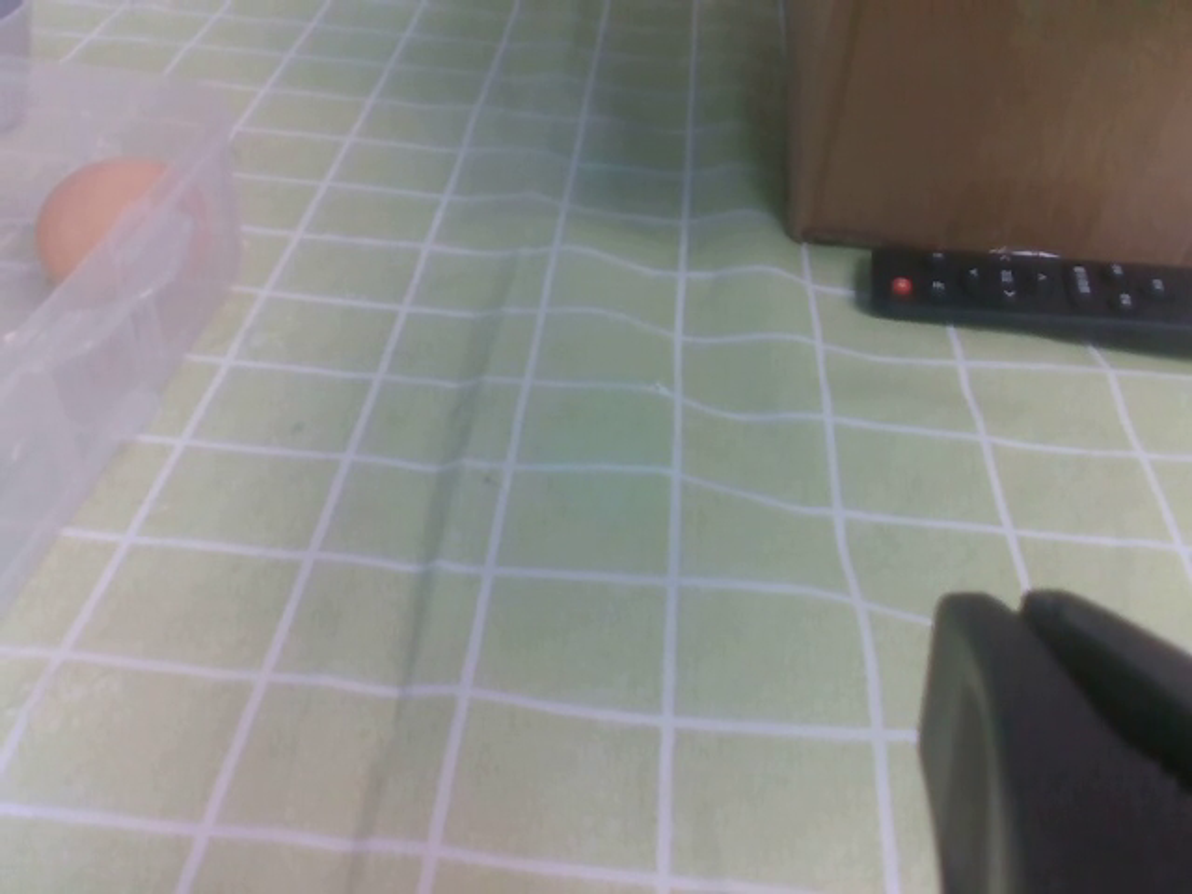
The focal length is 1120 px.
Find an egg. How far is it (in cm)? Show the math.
Location: (88, 203)
Edges: (39, 255), (133, 159)
Size in the image = √((133 − 39)² + (255 − 159)²) = 134 px
Real size ≈ 4.5 cm
Depth = focal length × real size ÷ size in the image = 1120 × 4.5 ÷ 134 = 37.6 cm
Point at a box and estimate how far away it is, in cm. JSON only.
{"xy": [988, 125], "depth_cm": 39.9}
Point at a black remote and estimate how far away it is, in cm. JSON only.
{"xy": [1012, 289], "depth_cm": 40.2}
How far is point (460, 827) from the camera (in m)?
0.243
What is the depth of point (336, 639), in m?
0.282
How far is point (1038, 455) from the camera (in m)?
0.344
